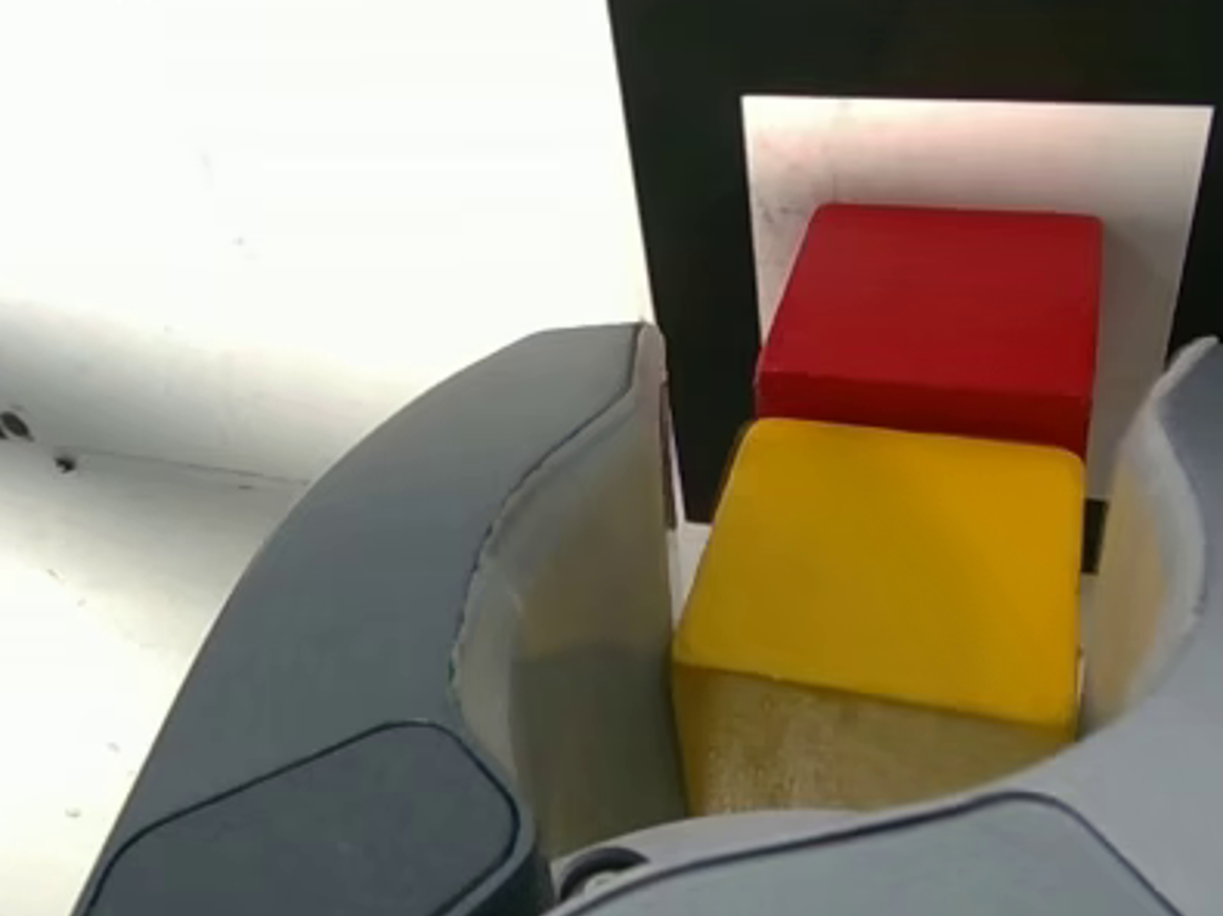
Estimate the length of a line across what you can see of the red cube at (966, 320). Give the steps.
Actual span ≈ 3.9 cm
Edge pixels: (786, 298), (1096, 337)
Span in the image = √((1096 − 786)² + (337 − 298)²) = 312 px
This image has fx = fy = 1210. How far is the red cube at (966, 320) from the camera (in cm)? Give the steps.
Distance from the camera = focal length × actual span / span in the image = 1210 × 3.9 / 312 = 15.1 cm
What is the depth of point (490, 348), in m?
0.22
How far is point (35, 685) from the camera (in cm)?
37.4
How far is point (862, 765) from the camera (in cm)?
12.2
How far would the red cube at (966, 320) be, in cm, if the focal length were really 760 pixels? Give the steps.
Distance from the camera = focal length × actual span / span in the image = 760 × 3.9 / 312 = 9.5 cm
